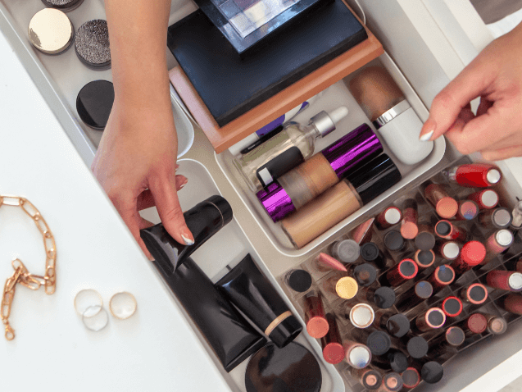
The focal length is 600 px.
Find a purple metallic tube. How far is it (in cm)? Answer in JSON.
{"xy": [319, 173], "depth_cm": 49.7}
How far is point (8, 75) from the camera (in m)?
0.38
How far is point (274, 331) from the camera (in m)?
0.47
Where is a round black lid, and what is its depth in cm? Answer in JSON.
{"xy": [283, 380], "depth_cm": 48.4}
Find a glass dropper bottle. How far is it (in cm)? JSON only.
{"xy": [286, 148], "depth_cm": 49.9}
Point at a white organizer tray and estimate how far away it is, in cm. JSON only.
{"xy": [215, 270], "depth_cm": 50.1}
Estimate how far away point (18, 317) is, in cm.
35.9
